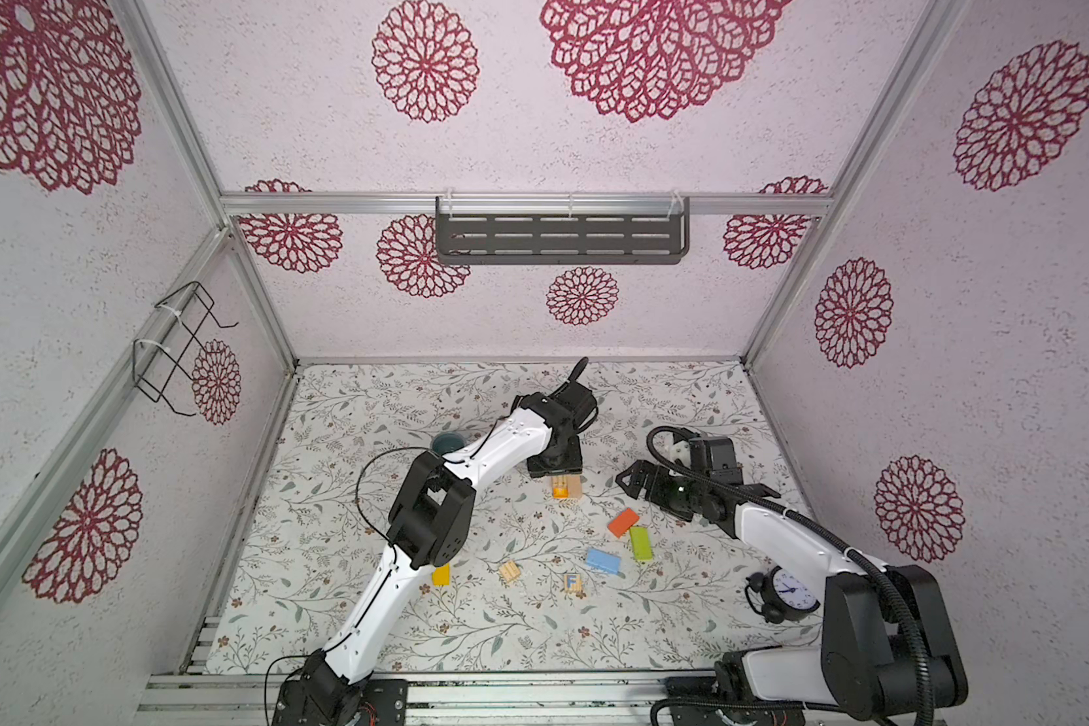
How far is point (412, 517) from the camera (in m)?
0.62
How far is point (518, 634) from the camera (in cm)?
82.8
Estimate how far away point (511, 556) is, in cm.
91.4
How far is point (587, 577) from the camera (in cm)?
89.0
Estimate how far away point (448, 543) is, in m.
0.61
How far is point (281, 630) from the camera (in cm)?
83.0
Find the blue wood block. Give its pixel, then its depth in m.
(596, 558), 0.902 m
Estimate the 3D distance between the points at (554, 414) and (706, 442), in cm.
22.9
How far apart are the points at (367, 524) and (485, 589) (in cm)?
35.7
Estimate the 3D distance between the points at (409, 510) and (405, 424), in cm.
51.0
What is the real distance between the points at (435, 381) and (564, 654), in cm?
67.2
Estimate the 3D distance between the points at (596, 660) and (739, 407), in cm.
67.8
